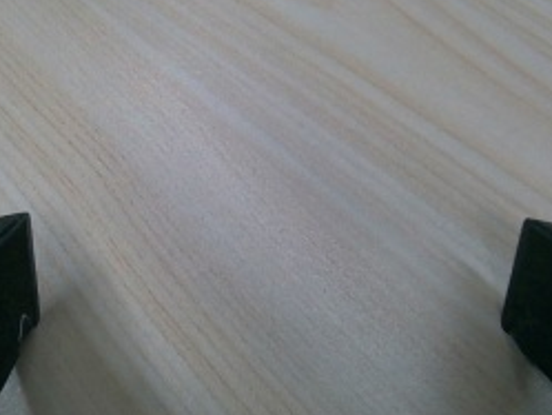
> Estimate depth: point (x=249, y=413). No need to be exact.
Around 0.09 m.
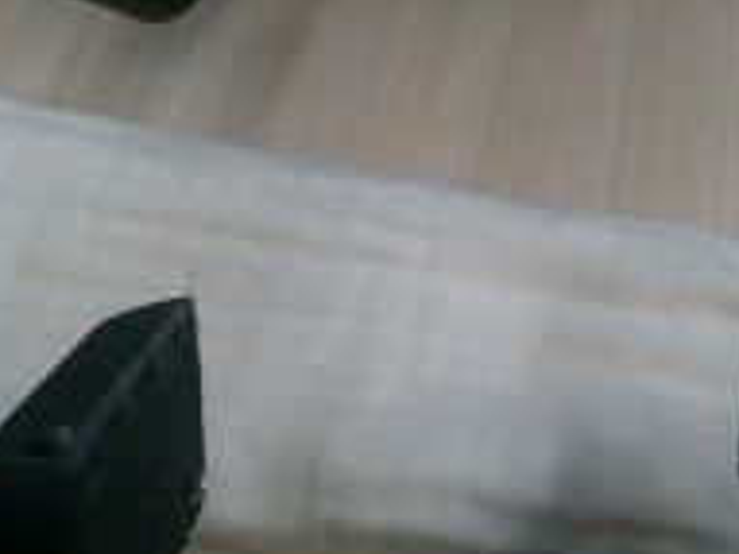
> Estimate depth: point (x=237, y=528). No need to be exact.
Around 0.14 m.
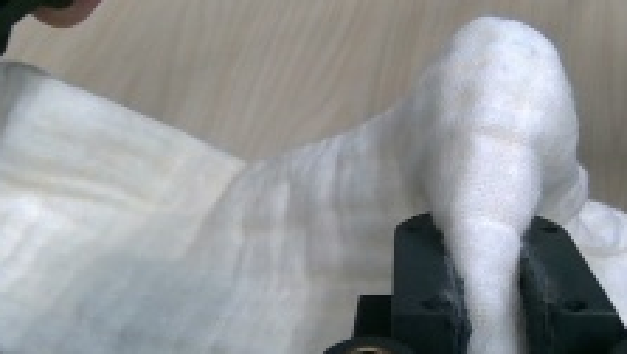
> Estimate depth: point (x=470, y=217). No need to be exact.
Around 0.09 m.
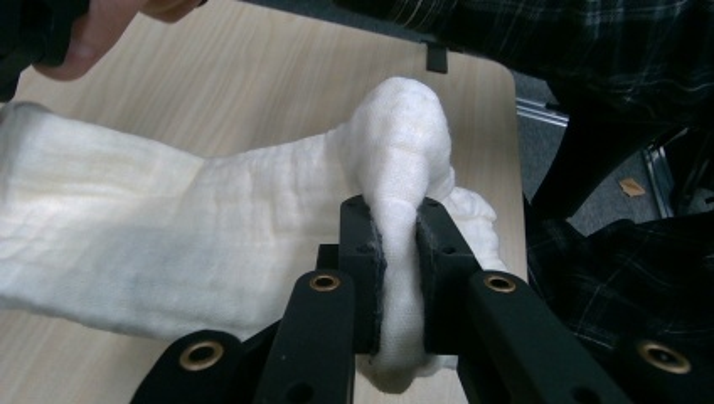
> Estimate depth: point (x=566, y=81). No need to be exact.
Around 0.24 m.
